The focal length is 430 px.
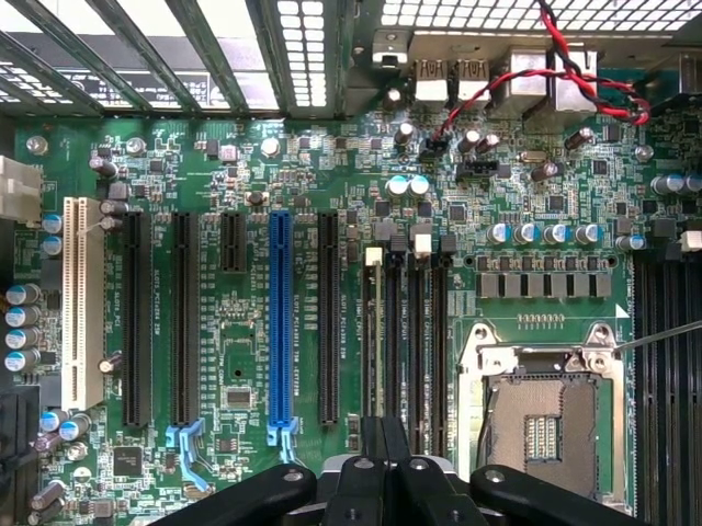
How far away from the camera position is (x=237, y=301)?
190 millimetres

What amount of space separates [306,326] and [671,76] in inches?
7.32

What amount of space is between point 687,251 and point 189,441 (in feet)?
0.73

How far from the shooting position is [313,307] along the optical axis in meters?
0.19

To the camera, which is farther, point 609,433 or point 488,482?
point 609,433

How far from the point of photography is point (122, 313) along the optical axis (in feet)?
0.60

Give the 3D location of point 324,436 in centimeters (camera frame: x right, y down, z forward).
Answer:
(-1.2, 7.5, 19.0)

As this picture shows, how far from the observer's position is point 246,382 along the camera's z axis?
0.19 meters

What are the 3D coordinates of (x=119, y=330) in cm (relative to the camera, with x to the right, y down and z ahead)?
(-10.1, 2.7, 18.7)

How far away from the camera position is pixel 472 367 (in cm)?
19.2

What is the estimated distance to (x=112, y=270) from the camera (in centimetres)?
18.7

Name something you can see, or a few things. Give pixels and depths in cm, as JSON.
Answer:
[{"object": "bare processor socket", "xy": [542, 416], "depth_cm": 19.3}]

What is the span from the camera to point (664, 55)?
6.87 inches

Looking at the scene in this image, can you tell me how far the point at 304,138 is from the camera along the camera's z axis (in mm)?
192

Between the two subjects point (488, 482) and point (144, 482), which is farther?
point (144, 482)

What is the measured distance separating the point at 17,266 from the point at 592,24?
250mm

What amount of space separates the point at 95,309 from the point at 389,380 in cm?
12.9

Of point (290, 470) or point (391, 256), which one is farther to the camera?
point (391, 256)
